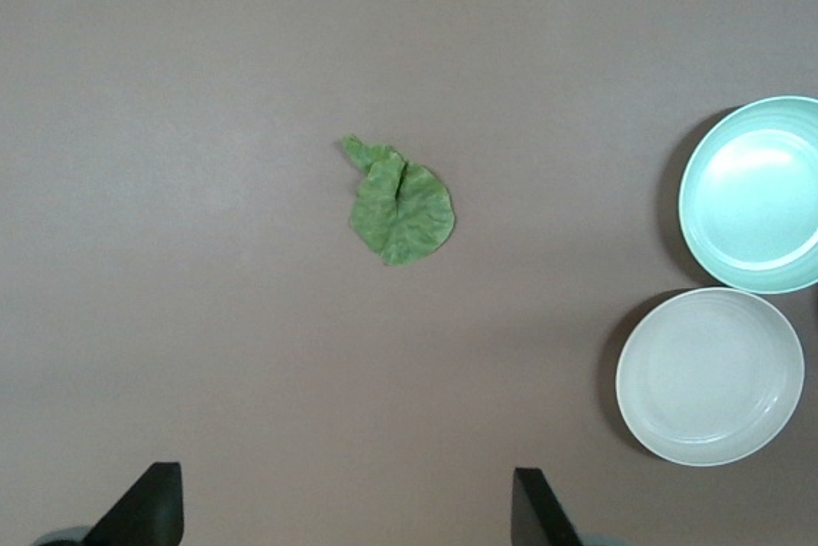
What move in the plane at right angles to the fingers makes the tool tip face the leaf at (x=403, y=212) head-on? Reply in plain English. -> Move 0.03 metres to the right and 0.10 metres up.
remaining fingertip advance to the leaf at (x=403, y=212)? Reply in plain English. -> 0.44 metres from the fingertips.
